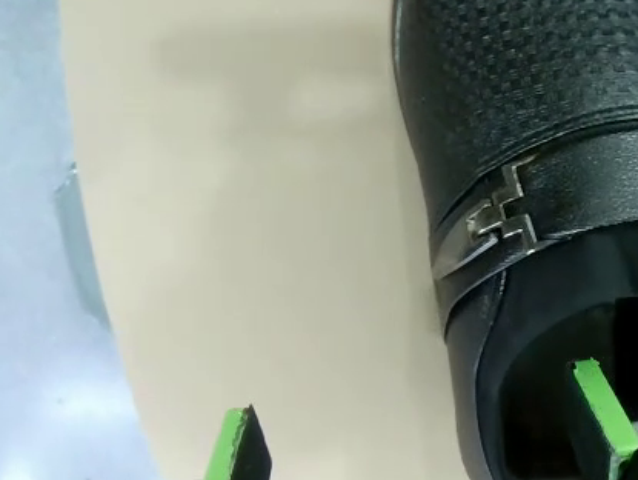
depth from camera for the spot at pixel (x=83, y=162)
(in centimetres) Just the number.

20.7

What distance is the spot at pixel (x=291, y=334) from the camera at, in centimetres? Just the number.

22.7

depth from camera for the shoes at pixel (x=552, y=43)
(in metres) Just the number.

0.125

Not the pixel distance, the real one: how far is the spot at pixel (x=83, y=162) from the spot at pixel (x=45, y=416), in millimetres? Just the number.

1518

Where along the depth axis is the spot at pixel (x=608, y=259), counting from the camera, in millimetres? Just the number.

111

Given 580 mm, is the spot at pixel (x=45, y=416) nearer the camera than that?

no

